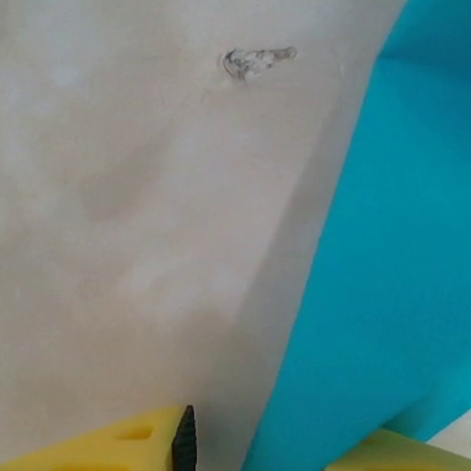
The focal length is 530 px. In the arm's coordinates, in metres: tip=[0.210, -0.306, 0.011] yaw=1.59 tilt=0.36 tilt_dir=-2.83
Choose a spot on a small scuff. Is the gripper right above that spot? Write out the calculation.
Small scuff: pixel (257, 59)
Spot straight below the gripper: (246, 430)
Error right in the picture: about 0.002 m
Error up in the picture: about 0.065 m
Picture right, in the arm's axes = (cos(yaw), sin(yaw)) = (cos(1.59), sin(1.59)) = (-0.019, 1.000)
Picture up, in the arm's axes = (-sin(yaw), cos(yaw)) = (-1.000, -0.019)
Move = error right * picture right + error up * picture up = 0.002 * (-0.019, 1.000) + 0.065 * (-1.000, -0.019) = (-0.065, 0.001) m
Target = tip + move = (0.210, -0.306) + (-0.065, 0.001) = (0.145, -0.305) m
Distance to move = sqrt((-0.065)^2 + 0.001^2) = 0.065 m
Lined up (within 0.02 m)? 0.065 >= 0.02, so no
